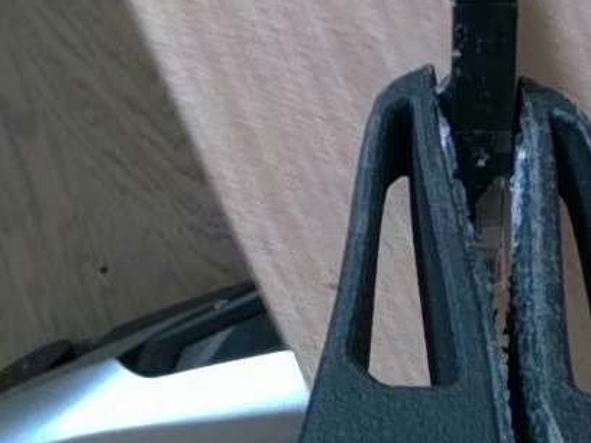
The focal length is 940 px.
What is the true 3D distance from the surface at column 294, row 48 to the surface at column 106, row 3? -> approx 70.5 cm
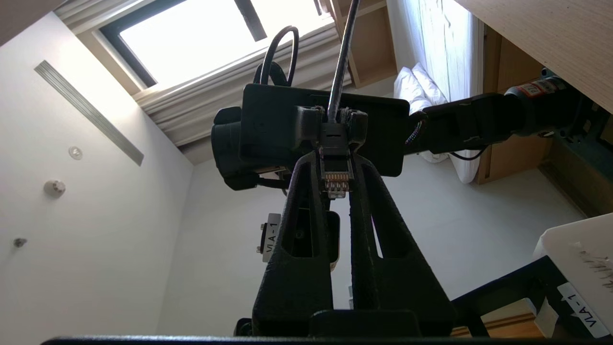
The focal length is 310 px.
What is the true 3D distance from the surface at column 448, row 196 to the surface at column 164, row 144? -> approx 259.4 cm
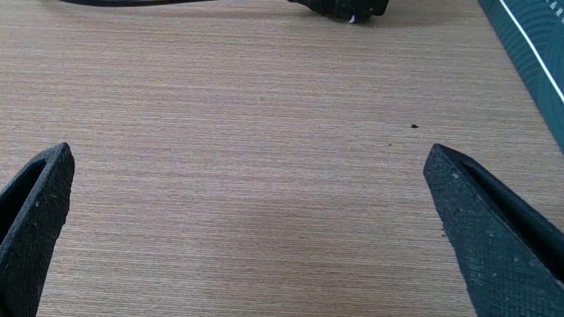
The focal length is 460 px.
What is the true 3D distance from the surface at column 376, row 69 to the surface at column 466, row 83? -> approx 3.7 cm
